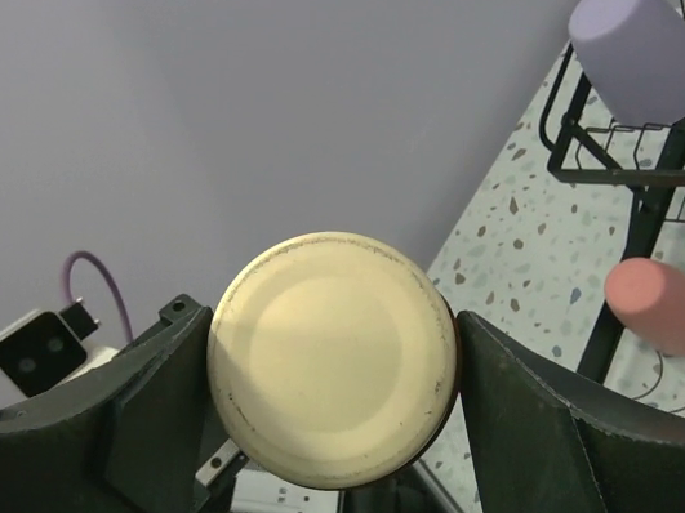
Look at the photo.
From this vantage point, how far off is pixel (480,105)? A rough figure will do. 82cm
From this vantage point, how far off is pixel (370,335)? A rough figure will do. 12cm
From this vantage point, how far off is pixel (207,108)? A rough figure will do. 65cm
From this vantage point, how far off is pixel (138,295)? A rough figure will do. 70cm
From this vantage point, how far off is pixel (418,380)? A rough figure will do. 12cm
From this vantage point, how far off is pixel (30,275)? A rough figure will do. 63cm
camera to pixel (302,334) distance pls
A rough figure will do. 13cm
